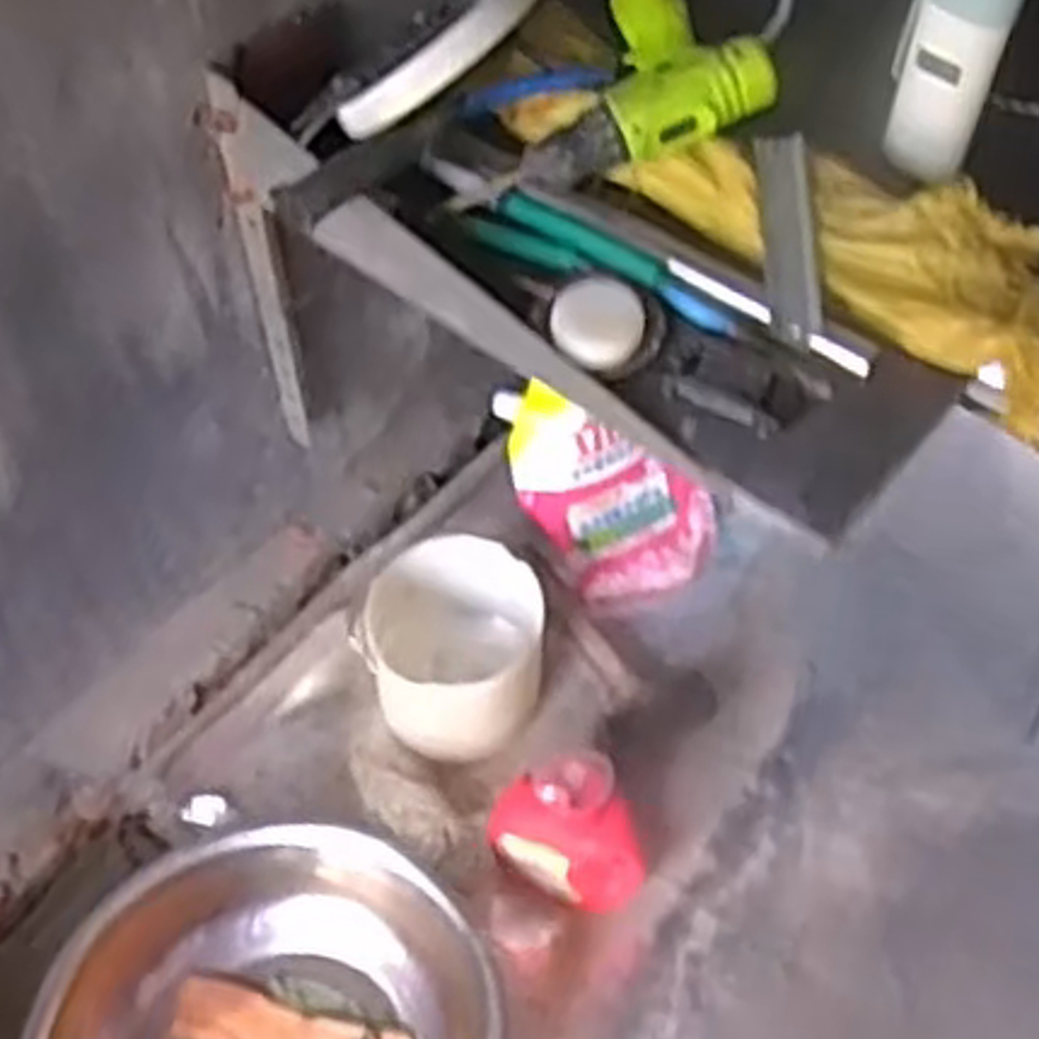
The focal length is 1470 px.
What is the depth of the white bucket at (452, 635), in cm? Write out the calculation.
Opposite edges: (452, 533), (452, 764)
Physical size: about 21.7 cm
Size in pixels = 764 - 533 = 231 px
Distance = focal length * physical size / size in pixels = 1470 * 21.7 / 231 = 138.1 cm
